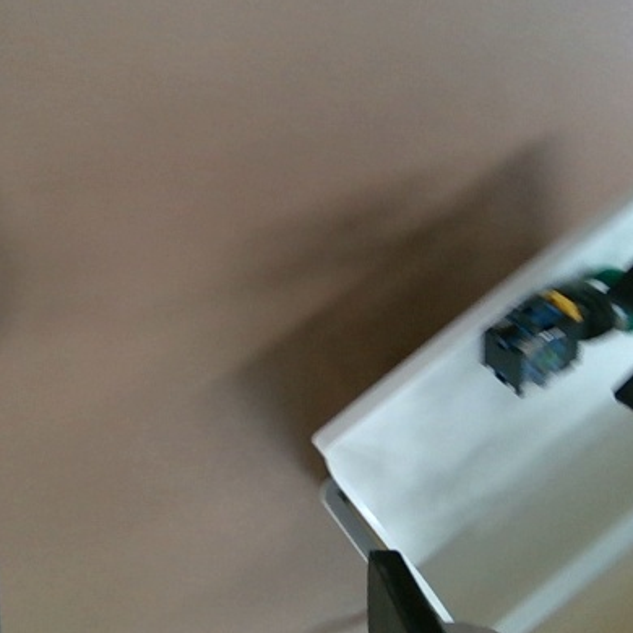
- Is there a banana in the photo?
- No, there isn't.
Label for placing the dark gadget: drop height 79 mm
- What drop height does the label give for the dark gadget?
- 79 mm
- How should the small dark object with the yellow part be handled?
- Grip it gently
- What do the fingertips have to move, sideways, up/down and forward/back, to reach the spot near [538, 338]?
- 6.8 inches to the right, 1.7 inches up and 6.6 inches forward to get there.
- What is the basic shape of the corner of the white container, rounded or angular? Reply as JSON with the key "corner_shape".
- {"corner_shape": "angular"}
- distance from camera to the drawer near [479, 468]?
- Somewhere near 17.2 inches.
